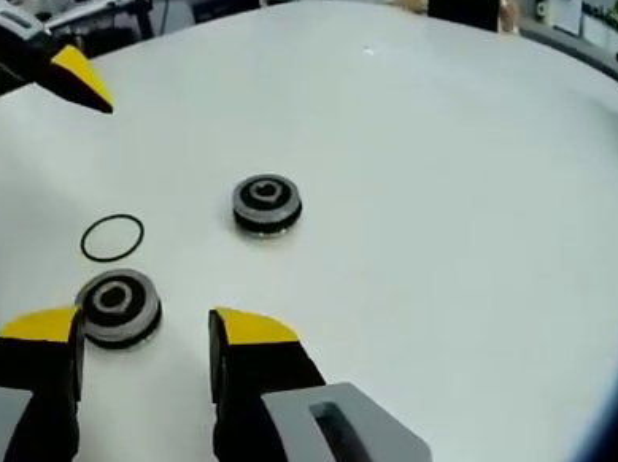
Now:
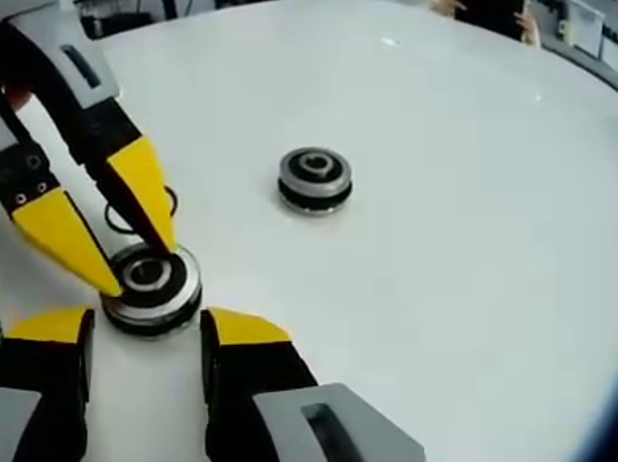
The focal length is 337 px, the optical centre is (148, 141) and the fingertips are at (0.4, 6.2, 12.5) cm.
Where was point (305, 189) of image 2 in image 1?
[255, 216]
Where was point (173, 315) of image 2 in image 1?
[138, 331]
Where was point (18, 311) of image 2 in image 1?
[9, 313]
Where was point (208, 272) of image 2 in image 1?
[167, 293]
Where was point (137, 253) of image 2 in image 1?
[106, 279]
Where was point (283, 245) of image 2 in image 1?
[235, 266]
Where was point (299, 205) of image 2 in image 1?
[251, 230]
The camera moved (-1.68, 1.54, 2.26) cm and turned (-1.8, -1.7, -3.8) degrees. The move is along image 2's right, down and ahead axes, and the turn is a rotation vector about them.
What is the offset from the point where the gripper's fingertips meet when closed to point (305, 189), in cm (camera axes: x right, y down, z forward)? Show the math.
Same point in image 1: (255, 216)
Lens distortion: too large to triangulate
Depth ~ 15.8 cm
Right of the camera ~ 8.1 cm
Down from the camera ~ 2.4 cm
From the fingertips = (right, down, depth) - fingertips = (8.1, 2.4, 15.8) - (0.4, 6.2, 12.5) = (7.7, -3.8, 3.3) cm
Would closing now pinch that exact spot? no
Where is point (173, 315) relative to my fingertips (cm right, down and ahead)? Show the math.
Same point in image 1: (138, 331)
Lens distortion: too large to triangulate
Depth ~ 11.5 cm
Right of the camera ~ 1.0 cm
Down from the camera ~ 6.6 cm
From the fingertips = (right, down, depth) - fingertips = (1.0, 6.6, 11.5) - (0.4, 6.2, 12.5) = (0.6, 0.4, -1.0) cm
Would closing now pinch that exact spot? yes
